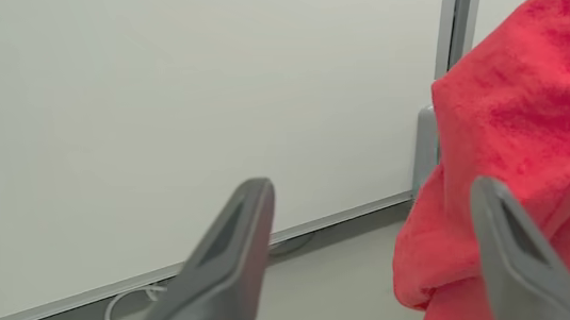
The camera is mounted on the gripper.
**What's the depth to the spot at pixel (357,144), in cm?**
Around 79.7 cm.

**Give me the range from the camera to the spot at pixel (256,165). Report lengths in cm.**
74.4 cm or so.

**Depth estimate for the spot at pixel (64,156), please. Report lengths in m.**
I'd estimate 0.645 m.

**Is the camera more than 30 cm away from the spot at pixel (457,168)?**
no

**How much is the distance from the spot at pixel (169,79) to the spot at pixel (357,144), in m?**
0.294 m

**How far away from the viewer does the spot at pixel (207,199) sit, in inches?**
Depth: 29.1 in.

